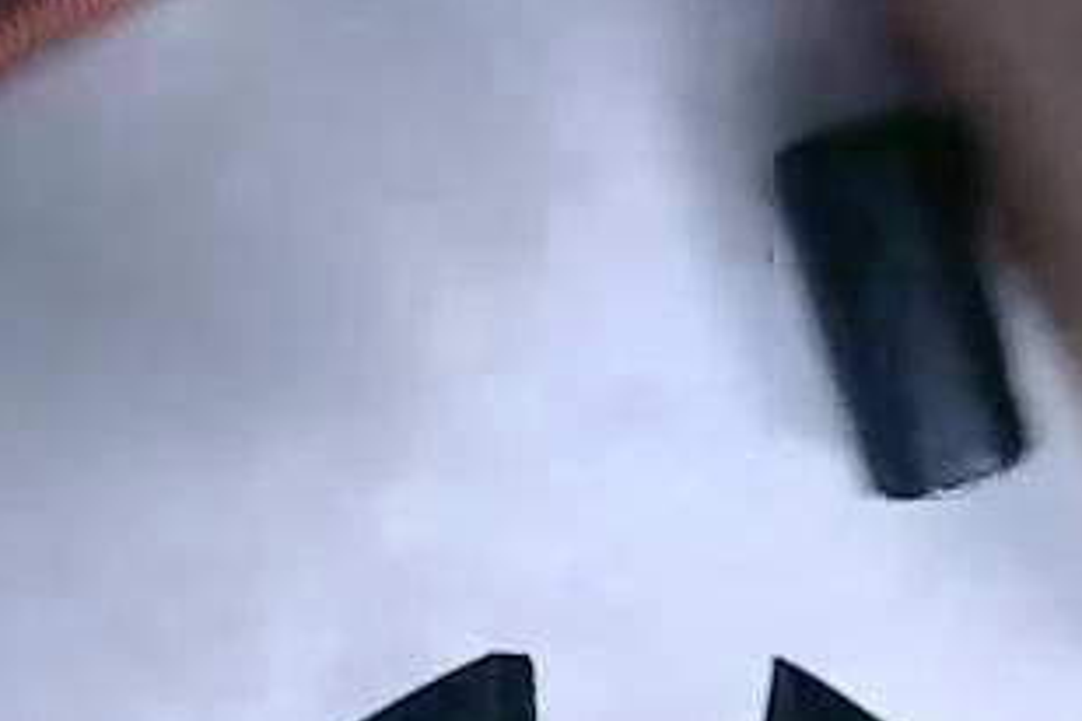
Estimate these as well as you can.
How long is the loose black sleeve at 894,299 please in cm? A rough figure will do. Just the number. 4
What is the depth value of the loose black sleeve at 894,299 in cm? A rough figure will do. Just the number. 14
